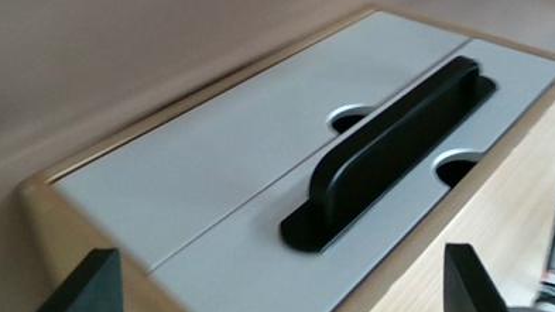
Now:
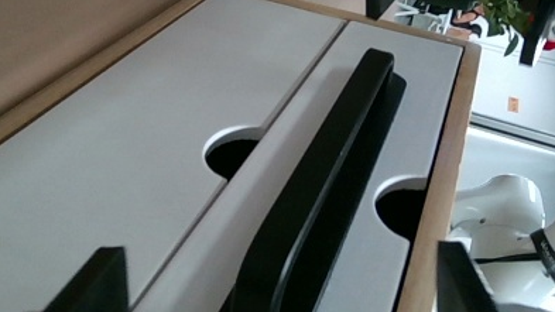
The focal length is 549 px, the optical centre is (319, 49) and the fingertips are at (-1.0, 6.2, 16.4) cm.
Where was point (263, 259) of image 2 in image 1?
[326, 166]
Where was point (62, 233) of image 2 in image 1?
[235, 149]
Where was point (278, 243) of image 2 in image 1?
[338, 160]
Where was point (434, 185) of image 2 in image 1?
[486, 159]
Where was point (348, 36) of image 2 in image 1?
[466, 49]
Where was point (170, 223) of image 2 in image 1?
[295, 153]
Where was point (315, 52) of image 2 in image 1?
[435, 60]
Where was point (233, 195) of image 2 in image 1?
[334, 143]
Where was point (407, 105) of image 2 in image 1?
[493, 103]
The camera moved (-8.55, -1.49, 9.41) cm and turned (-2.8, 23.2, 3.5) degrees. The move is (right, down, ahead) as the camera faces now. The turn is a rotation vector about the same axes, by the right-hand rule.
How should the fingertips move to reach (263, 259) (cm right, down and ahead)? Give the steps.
Match in image 1: (326, 166)
Lens distortion: small
With the camera's turn undone = (326, 166) rotated by (2.8, -23.2, -3.5) degrees = (100, 152)
Disparity in x = 100 - 263 = -163 px
Pixels from centre = 100 - 319 = -219 px
Depth = (focal length × move right - pixels from centre × move ahead) / disparity = (549 × (-8.55) - (-219) × 9.41) / (-163) = (-4693.95 - (-2060.79)) / (-163) = -2633.16 / (-163) = 16.2 cm
Right of the camera = (x - centre x) × depth / focal length = (263 - 319) × 16.2 / 549 = -1.7 cm
Down from the camera = (y - centre y) × depth / focal length = (259 - 49) × 16.2 / 549 = 6.2 cm
Offset = (right, down, depth) - fingertips = (-1.7, 6.2, 16.2) - (-1.0, 6.2, 16.4) = (-0.7, 0.0, -0.2) cm
Would the fingertips close on that exact spot? yes
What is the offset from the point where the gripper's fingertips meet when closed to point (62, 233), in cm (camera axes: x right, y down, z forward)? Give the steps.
Match in image 1: (235, 149)
Lens distortion: small
With the camera's turn undone = (235, 149) rotated by (2.8, -23.2, -3.5) degrees = (-14, 148)
Disparity in y = 148 - 233 = -85 px
Pixels from centre = 148 - 49 = 99 px
Depth = (focal length × move down - pixels from centre × move ahead) / disparity = (549 × (-1.49) - 99 × 9.41) / (-85) = (-818.01 - 931.59) / (-85) = -1749.6 / (-85) = 20.6 cm
Right of the camera = (x - centre x) × depth / focal length = (62 - 319) × 20.6 / 549 = -9.6 cm
Down from the camera = (y - centre y) × depth / focal length = (233 - 49) × 20.6 / 549 = 6.9 cm
Offset = (right, down, depth) - fingertips = (-9.6, 6.9, 20.6) - (-1.0, 6.2, 16.4) = (-8.6, 0.7, 4.2) cm
Would the fingertips close on that exact spot? no
